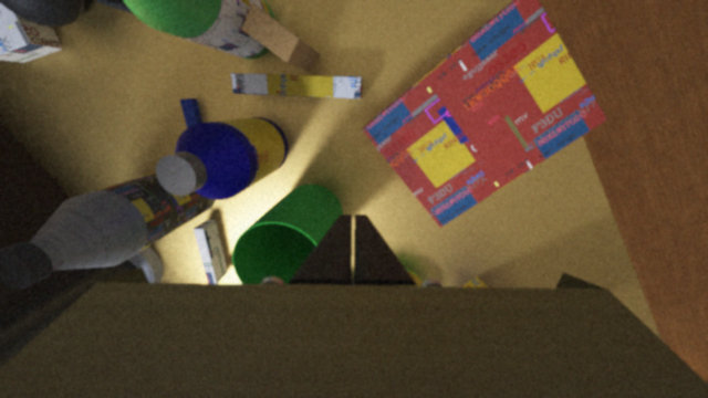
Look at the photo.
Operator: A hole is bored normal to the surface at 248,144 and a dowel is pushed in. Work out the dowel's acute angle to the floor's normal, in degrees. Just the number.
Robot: 89
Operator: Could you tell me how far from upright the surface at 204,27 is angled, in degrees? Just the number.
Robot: 0
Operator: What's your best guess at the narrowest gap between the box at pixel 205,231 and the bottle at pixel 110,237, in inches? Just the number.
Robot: 0.4
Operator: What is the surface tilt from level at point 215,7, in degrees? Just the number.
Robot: 90
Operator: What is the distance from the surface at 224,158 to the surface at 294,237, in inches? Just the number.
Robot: 6.6
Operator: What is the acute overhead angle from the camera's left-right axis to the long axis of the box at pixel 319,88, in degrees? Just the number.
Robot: 2
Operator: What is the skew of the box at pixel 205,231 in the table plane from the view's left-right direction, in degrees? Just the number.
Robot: 87
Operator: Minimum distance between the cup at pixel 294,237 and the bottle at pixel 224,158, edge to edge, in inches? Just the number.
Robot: 1.1
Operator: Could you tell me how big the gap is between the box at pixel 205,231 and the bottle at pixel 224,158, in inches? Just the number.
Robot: 3.6
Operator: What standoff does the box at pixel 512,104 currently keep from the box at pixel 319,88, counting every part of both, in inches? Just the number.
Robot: 0.9
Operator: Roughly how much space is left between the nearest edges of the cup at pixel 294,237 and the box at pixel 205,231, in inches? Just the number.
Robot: 3.8
